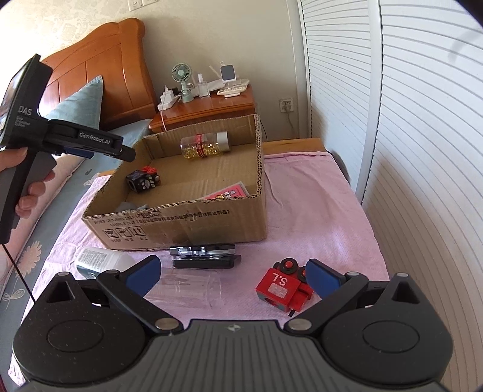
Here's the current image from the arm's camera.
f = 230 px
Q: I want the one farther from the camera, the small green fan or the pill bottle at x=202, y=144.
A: small green fan
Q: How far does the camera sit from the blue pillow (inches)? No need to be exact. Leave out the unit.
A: 34
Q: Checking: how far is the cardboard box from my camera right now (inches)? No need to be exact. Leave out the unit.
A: 10
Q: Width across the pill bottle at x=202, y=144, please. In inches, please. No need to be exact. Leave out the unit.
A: 2
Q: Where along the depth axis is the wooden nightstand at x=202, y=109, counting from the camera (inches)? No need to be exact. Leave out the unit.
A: 36
